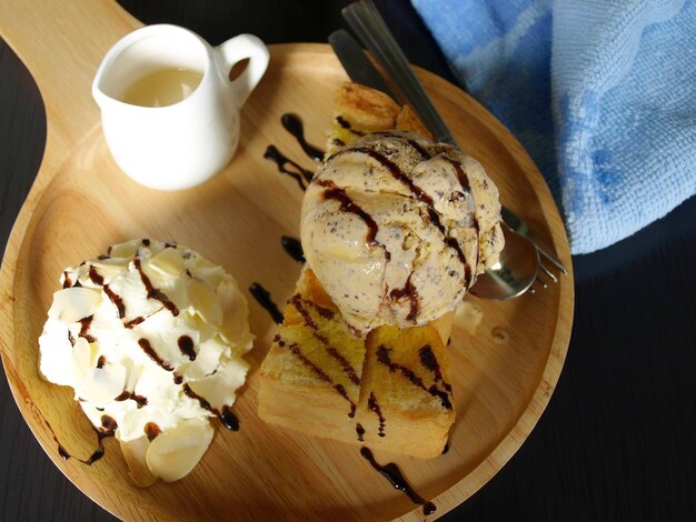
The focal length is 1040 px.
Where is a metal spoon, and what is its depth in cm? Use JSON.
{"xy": [509, 269], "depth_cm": 38.2}
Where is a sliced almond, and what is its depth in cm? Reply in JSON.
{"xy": [179, 449], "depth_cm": 35.6}
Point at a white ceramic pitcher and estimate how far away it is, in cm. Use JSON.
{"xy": [181, 122], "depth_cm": 36.7}
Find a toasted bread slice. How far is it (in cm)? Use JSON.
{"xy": [312, 368], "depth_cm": 35.2}
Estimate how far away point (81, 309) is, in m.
0.347
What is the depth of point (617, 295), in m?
0.410
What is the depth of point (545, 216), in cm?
38.9
